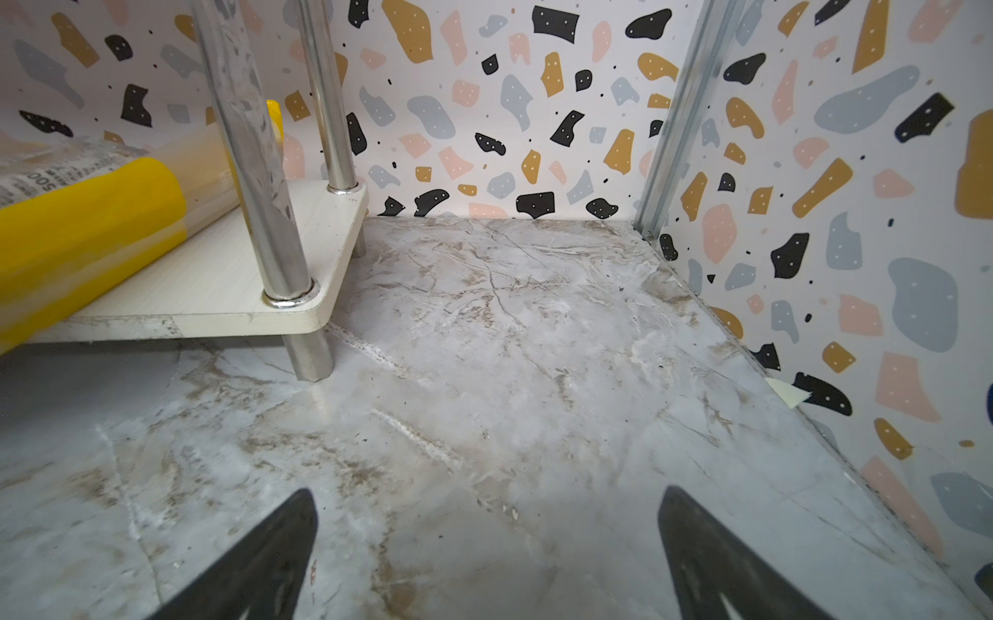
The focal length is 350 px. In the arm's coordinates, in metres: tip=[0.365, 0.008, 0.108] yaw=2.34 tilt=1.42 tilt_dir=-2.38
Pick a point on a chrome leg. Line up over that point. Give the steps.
Chrome leg: at (308, 347)
Going straight down, the gripper lands: below the image
Error right in the image ≈ -0.109 m
Error up in the image ≈ 0.120 m
Image right, in the arm's axes = (cos(yaw), sin(yaw)) = (cos(2.34), sin(2.34)) = (-0.696, 0.718)
Image up, in the arm's axes = (-sin(yaw), cos(yaw)) = (-0.718, -0.696)
Move = error right × image right + error up × image up = -0.109 × (-0.696, 0.718) + 0.120 × (-0.718, -0.696) = (-0.010, -0.162) m
Target = tip + move = (0.365, 0.008) + (-0.010, -0.162) = (0.355, -0.154) m
Length of the move = √((-0.010)² + (-0.162)²) = 0.162 m
Lined up to begin with (within 0.02 m)? 0.162 ≥ 0.02, so no
